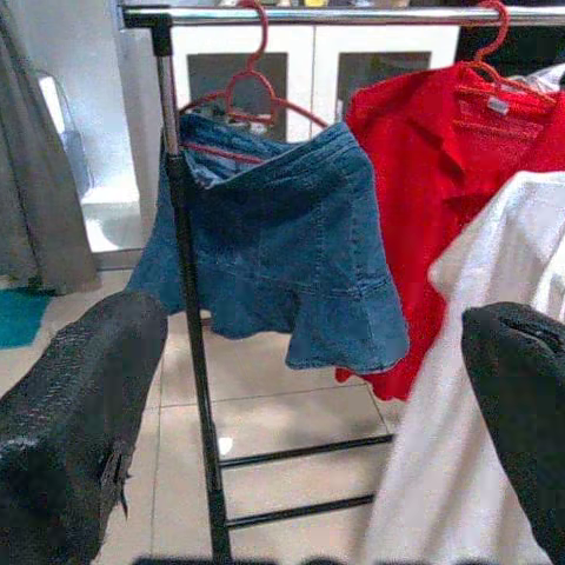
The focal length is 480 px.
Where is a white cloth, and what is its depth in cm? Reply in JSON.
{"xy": [553, 241], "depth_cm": 37.5}
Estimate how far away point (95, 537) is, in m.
0.072
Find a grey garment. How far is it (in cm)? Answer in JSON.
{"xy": [20, 165], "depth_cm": 128.9}
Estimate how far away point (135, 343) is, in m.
0.083
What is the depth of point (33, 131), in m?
1.248
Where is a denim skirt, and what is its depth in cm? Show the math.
Pixel: (290, 252)
Opposite edges: (283, 144), (309, 367)
Apparent span = sqrt((309 - 283)^2 + (367 - 144)^2) = 225 px
True span: about 30.5 cm
Depth = focal length * true span / apparent span = 480 * 30.5 / 225 = 65.1 cm
